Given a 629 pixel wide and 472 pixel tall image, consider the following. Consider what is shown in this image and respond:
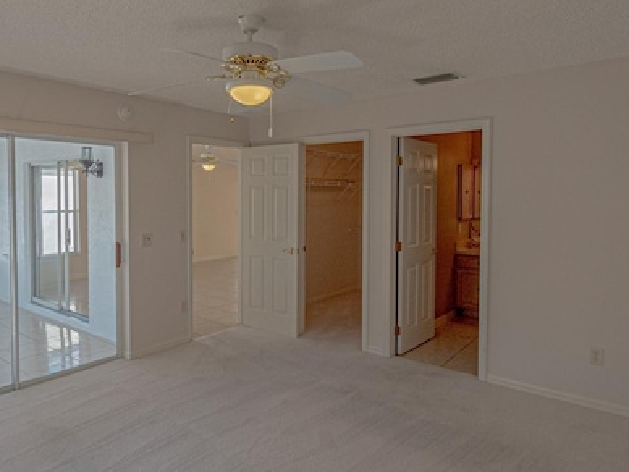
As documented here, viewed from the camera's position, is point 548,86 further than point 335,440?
Yes

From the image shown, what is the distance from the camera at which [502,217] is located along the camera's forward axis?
3872 millimetres

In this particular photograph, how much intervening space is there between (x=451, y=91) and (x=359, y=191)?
3.65 metres

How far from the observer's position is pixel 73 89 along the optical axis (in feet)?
11.9

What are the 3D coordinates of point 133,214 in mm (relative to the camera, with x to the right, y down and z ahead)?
(-1711, -209, 4208)

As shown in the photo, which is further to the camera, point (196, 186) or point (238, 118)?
point (196, 186)

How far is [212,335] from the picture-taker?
506 centimetres

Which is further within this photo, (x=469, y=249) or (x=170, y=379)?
(x=469, y=249)

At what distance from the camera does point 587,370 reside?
364 cm

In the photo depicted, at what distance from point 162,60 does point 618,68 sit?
311 centimetres

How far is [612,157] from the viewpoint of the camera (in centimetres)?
341

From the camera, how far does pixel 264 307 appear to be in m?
5.31

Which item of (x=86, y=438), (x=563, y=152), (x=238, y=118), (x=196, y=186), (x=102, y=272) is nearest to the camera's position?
(x=86, y=438)

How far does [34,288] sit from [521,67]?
16.7 ft

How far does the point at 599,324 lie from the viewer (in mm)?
3570

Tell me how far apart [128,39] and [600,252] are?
137 inches

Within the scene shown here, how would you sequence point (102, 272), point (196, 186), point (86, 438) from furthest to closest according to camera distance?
point (196, 186)
point (102, 272)
point (86, 438)

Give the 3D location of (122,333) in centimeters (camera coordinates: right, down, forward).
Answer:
(-183, 92, 428)

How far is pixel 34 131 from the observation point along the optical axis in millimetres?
3348

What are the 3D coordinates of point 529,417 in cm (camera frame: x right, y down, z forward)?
(145, 124, 344)

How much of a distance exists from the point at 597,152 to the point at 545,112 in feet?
1.49

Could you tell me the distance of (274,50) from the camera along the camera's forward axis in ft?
7.07

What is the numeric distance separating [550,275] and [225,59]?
2920 millimetres
